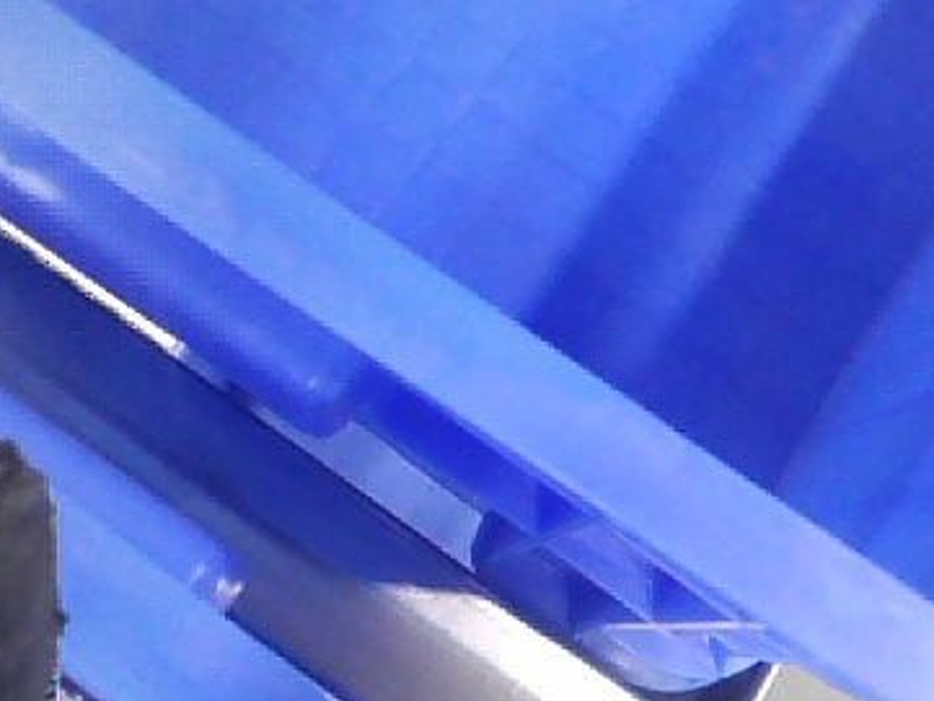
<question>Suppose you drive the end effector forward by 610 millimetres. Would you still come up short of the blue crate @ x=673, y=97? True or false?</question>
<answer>False</answer>
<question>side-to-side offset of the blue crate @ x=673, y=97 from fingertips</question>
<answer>Right: 54 millimetres</answer>
